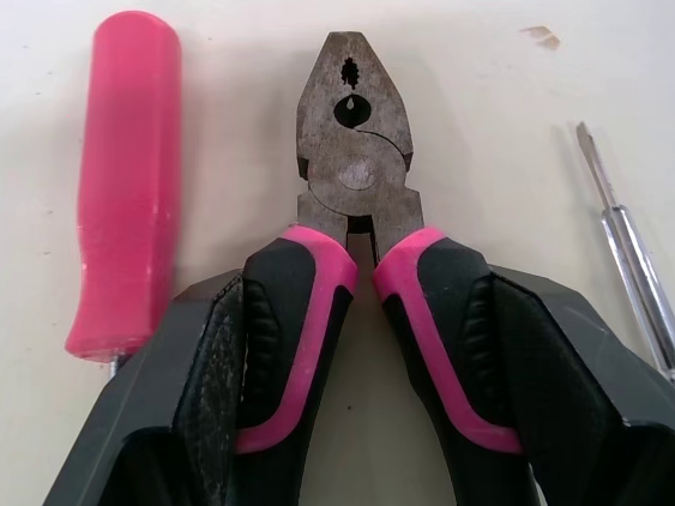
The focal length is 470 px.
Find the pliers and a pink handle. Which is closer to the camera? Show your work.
Pliers: pixel (176, 447), depth ≈ 5.7 cm
Pink handle: pixel (131, 155), depth ≈ 10.1 cm
Comparison: 5.7 < 10.1
Closer: pliers
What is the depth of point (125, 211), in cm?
9.6
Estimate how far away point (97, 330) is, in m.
0.086
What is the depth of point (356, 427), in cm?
9.3
